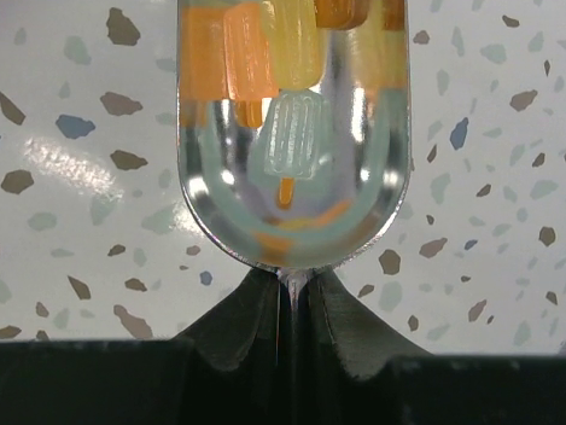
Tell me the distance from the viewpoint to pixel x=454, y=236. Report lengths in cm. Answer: 34.0
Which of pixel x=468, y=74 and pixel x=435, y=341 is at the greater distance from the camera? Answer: pixel x=435, y=341
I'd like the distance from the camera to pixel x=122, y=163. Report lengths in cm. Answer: 26.5
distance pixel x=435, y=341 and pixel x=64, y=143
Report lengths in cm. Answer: 29.4
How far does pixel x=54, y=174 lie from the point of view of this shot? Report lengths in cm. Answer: 25.7
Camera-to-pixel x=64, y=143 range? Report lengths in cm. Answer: 25.4
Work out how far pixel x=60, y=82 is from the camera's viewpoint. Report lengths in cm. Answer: 24.4
